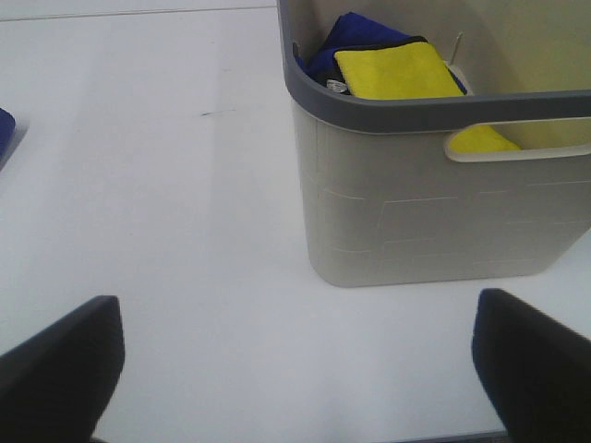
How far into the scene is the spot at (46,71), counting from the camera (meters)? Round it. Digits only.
0.59
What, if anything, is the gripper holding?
The gripper is not holding anything.
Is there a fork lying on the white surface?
No, there is no fork on the white surface.
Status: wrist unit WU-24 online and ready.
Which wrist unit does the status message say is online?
The status message says wrist unit WU-24 is online.
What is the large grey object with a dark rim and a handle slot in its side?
A plastic storage bin
